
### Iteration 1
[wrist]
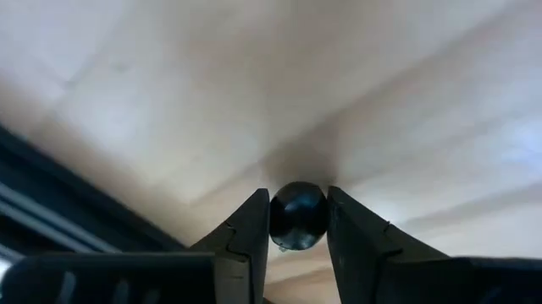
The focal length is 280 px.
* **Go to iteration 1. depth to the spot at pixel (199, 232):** 12.7 centimetres
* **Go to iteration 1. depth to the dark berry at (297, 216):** 9.0 centimetres

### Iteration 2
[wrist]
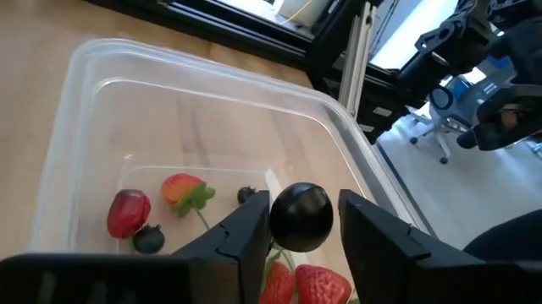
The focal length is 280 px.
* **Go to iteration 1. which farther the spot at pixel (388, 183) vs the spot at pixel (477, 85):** The spot at pixel (388, 183)
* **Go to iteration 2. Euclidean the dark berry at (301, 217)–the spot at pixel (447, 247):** 4.7 centimetres
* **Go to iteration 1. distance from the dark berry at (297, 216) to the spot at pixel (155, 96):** 5.9 centimetres
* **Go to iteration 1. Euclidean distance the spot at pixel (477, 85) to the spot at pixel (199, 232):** 11.7 centimetres
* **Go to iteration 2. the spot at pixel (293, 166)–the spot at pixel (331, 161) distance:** 5.3 centimetres
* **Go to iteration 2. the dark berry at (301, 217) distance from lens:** 9.9 centimetres
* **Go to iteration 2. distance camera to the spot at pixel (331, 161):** 27.9 centimetres
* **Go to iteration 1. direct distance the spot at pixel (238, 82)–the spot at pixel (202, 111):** 1.6 centimetres
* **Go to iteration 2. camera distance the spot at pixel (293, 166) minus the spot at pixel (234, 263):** 18.3 centimetres
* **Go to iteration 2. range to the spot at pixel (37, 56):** 18.2 centimetres
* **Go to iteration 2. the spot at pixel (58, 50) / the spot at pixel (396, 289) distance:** 24.8 centimetres
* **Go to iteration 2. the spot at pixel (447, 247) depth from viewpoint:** 6.2 centimetres
